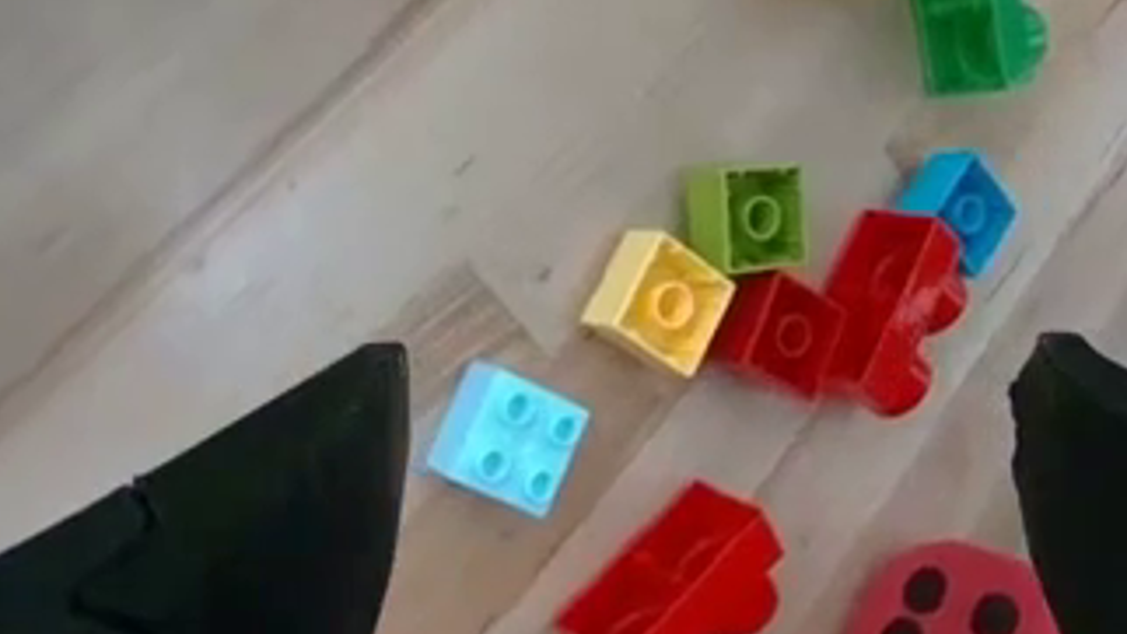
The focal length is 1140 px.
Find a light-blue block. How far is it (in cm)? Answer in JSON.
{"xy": [512, 425], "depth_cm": 30.3}
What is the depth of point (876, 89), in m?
0.400
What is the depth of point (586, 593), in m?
0.334
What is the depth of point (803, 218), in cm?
35.3
